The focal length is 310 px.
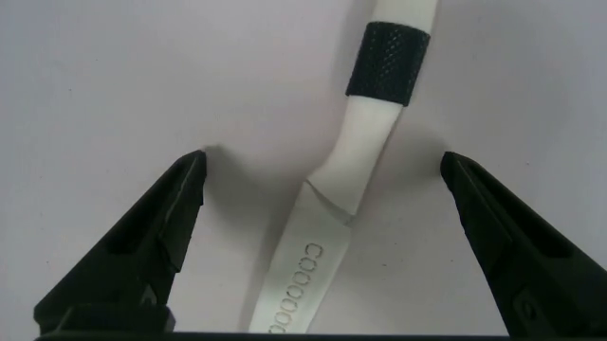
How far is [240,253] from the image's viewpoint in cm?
14.8

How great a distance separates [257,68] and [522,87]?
0.393 ft

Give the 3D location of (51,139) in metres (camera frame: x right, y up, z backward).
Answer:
(-0.112, 0.014, -0.138)

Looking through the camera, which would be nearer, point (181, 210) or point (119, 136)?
point (181, 210)

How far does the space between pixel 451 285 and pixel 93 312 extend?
0.152 metres

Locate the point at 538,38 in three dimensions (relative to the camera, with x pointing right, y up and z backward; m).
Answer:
(0.105, 0.059, -0.137)

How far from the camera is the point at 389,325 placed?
0.518ft

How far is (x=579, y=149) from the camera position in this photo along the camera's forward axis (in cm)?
14.5

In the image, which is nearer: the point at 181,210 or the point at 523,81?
the point at 181,210

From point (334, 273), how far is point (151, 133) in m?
0.106

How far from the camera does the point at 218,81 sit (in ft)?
0.446

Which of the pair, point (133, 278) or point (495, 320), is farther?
point (495, 320)

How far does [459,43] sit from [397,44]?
0.035 meters

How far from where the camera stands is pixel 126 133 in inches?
5.44

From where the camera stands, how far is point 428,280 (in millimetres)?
153

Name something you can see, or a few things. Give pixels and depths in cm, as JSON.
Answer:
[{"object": "knife", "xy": [356, 180], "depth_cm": 14.1}]

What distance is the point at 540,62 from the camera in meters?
0.139

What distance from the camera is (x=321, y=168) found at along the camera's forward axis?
0.136 meters
